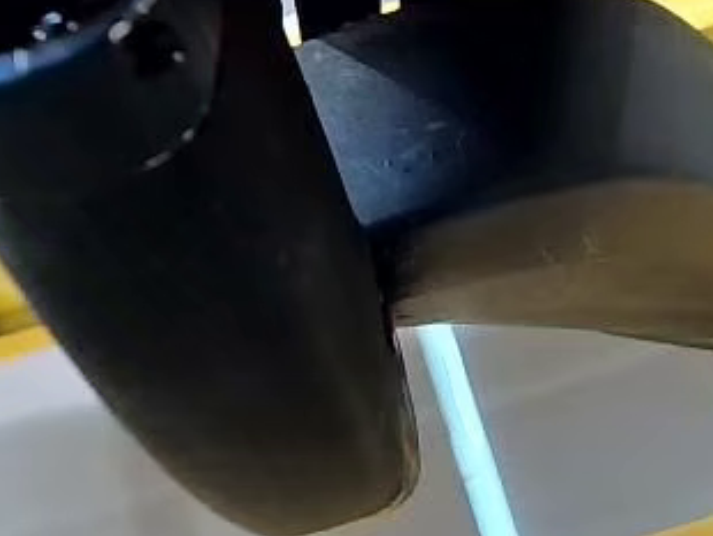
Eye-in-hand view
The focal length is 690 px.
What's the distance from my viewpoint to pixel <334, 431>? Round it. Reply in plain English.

The z-distance from the camera to pixel <334, 431> is 3 in.

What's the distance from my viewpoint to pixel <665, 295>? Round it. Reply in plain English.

The z-distance from the camera to pixel <665, 295> is 4 in.

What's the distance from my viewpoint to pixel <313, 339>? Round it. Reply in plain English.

The z-distance from the camera to pixel <313, 339> is 3 in.

